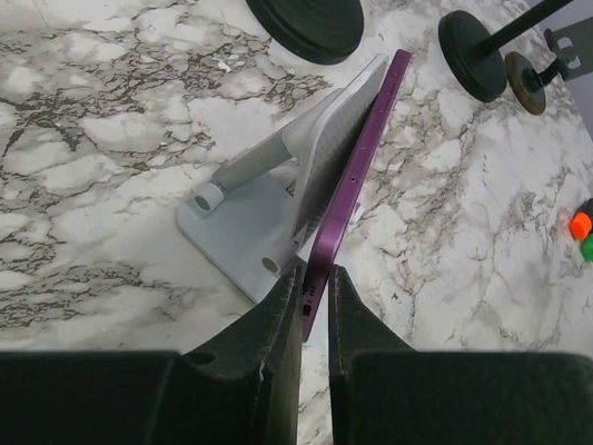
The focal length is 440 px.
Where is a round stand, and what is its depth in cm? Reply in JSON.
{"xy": [481, 73], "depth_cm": 48.6}
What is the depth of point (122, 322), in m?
0.199
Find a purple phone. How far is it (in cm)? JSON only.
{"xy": [342, 205], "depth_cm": 14.8}
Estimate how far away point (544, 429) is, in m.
0.031
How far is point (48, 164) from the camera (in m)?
0.199
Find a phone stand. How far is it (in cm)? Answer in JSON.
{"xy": [243, 220], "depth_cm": 24.7}
